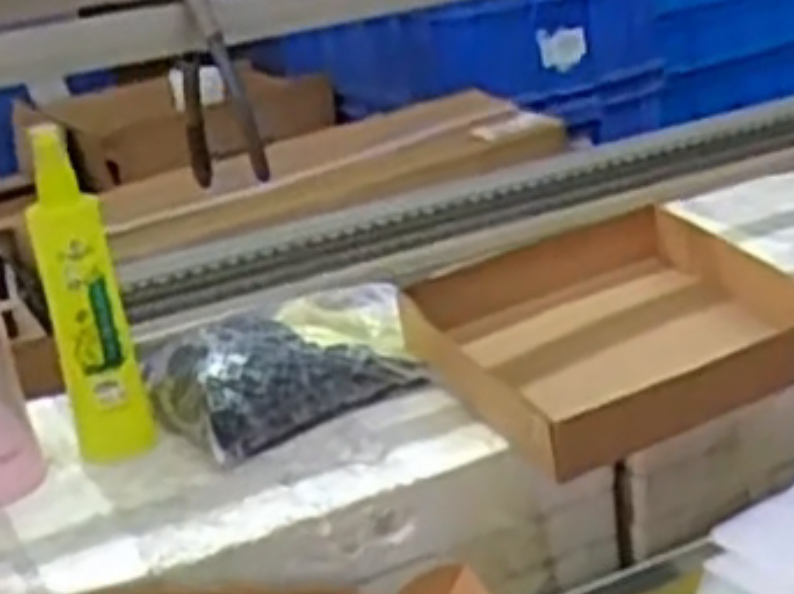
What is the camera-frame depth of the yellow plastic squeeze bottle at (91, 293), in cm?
89.8
